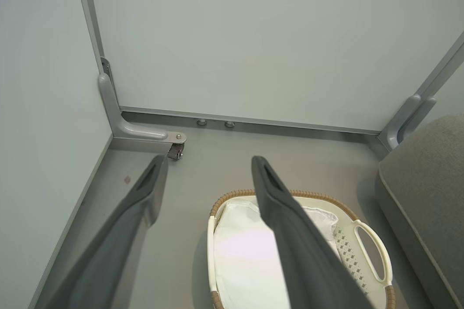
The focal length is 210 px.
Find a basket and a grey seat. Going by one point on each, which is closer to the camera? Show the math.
Basket: at (375, 286), depth ≈ 34.5 cm
Grey seat: at (429, 179), depth ≈ 42.5 cm
Compare the depths: 34.5 < 42.5
Closer: basket
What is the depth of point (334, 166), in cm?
71.8
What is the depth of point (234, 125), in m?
0.822
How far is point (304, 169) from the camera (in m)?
0.696
